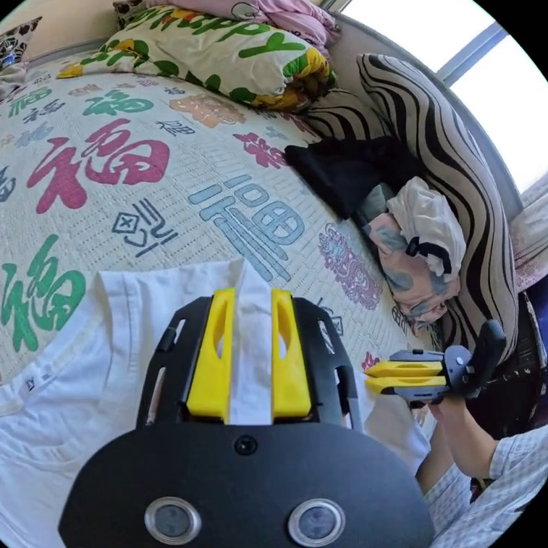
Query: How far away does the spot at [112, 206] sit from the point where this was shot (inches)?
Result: 7.3
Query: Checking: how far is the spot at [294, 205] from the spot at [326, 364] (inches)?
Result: 12.6
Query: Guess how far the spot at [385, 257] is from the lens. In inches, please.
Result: 16.0
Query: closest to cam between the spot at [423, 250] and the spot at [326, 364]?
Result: spot at [326, 364]
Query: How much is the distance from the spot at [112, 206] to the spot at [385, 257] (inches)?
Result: 19.0
